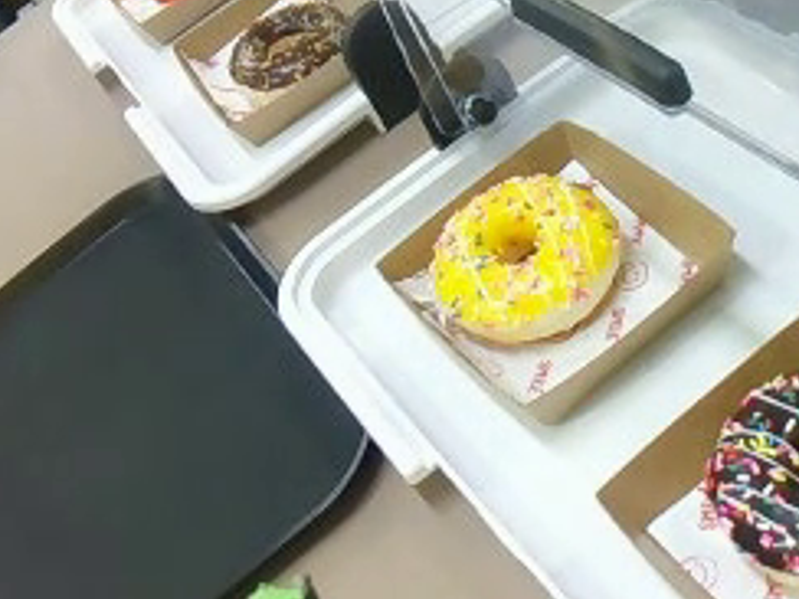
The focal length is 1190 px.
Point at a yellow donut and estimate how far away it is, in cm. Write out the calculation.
Pixel: (532, 256)
Opposite edges: (461, 327), (593, 195)
Apparent span = sqrt((593 - 461)**2 + (327 - 195)**2) = 187 px
Actual span ~ 8.6 cm
Distance from the camera = focal length * actual span / apparent span = 1190 * 8.6 / 187 = 54.7 cm
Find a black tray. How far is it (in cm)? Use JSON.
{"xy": [122, 436], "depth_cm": 66.8}
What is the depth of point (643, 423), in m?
0.510
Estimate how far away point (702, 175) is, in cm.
59.1
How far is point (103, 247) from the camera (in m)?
0.785
